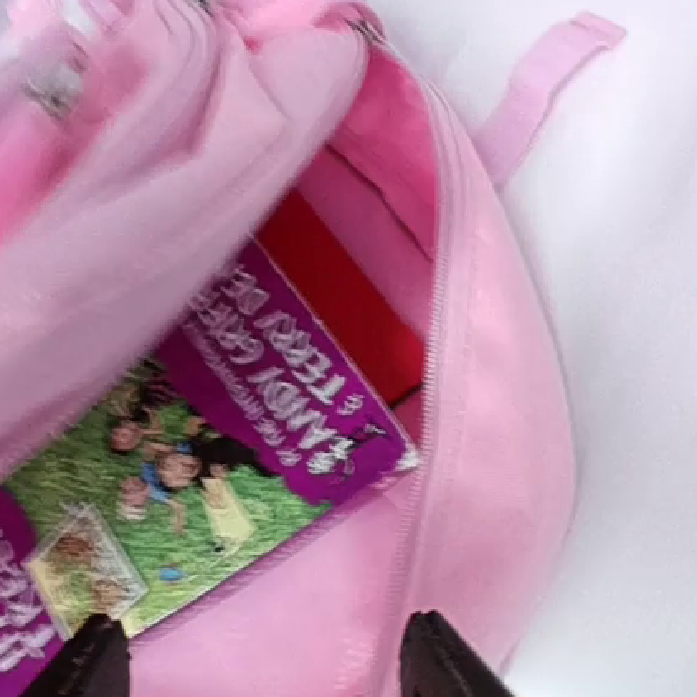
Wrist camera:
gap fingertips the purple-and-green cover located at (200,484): 9cm.
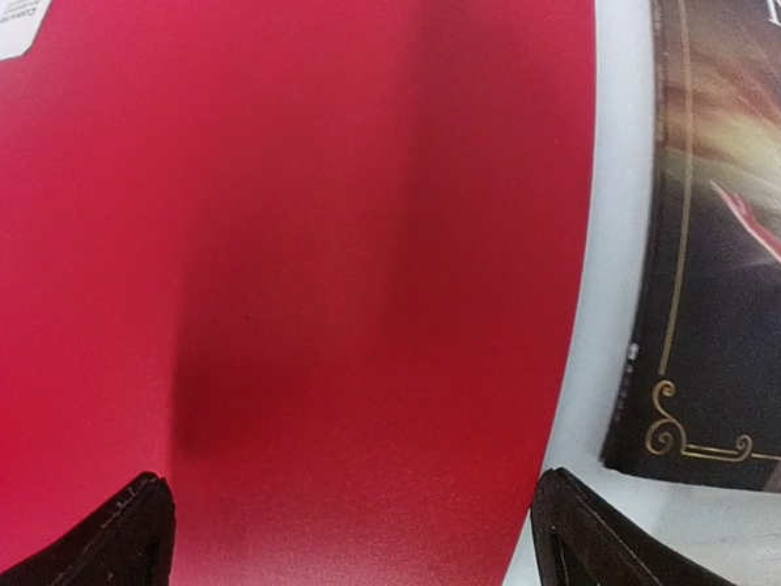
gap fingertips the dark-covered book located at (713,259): 10cm.
